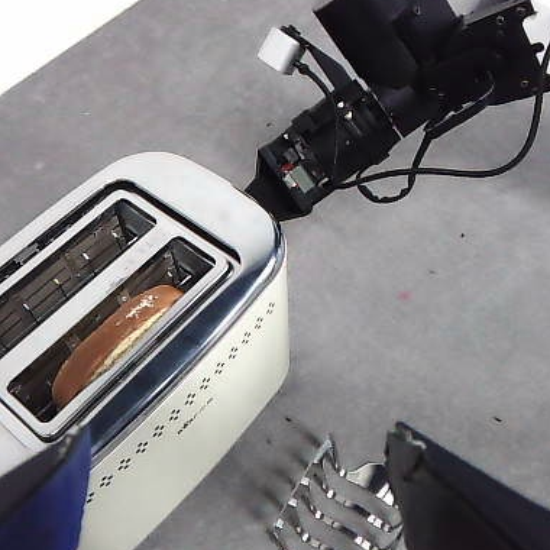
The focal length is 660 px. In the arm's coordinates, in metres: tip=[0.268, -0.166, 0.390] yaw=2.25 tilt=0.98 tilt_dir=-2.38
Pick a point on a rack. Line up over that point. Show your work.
Rack: pixel (335, 536)
Going straight down, the gripper lands: below the image
Gap right in the image ≈ 0.026 m
Gap up in the image ≈ 0.092 m
Image right, in the arm's axes = (cos(yaw), sin(yaw)) = (cos(2.25), sin(2.25)) = (-0.628, 0.778)
Image up, in the arm's axes = (-sin(yaw), cos(yaw)) = (-0.778, -0.628)
Move = gap right × image right + gap up × image up = 0.026 × (-0.628, 0.778) + 0.092 × (-0.778, -0.628) = (-0.088, -0.038) m
New position = tip + move = (0.268, -0.166) + (-0.088, -0.038) = (0.180, -0.204) m
Distance to move = √((-0.088)² + (-0.038)²) = 0.096 m
Lined up already (within 0.02 m)? 0.096 ≥ 0.02, so no
